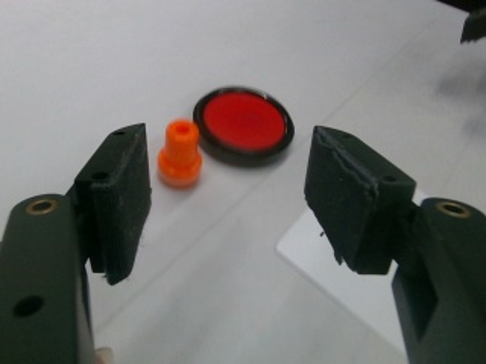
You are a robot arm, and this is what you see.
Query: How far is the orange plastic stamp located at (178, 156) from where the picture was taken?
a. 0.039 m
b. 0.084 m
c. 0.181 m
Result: c
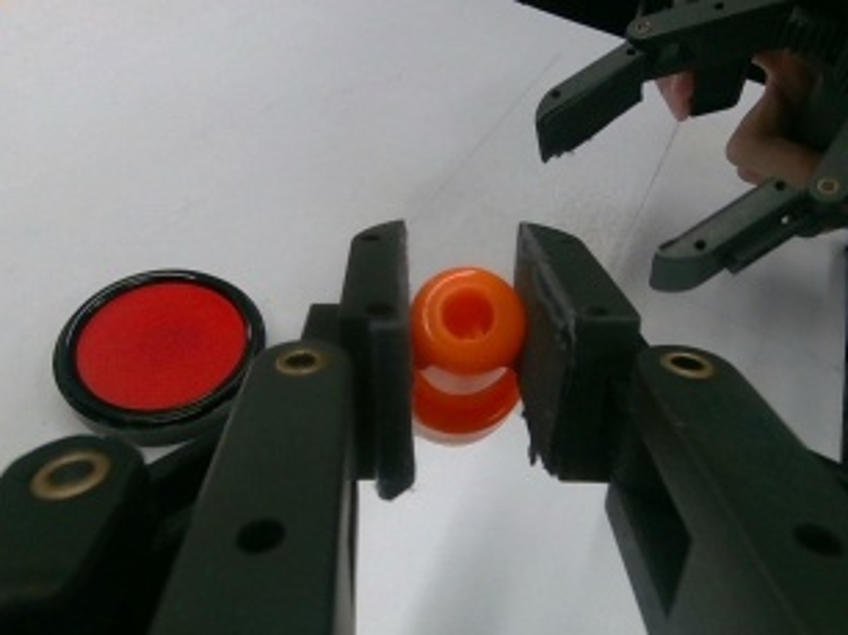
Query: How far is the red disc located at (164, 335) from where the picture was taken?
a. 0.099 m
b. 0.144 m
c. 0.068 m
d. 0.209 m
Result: d
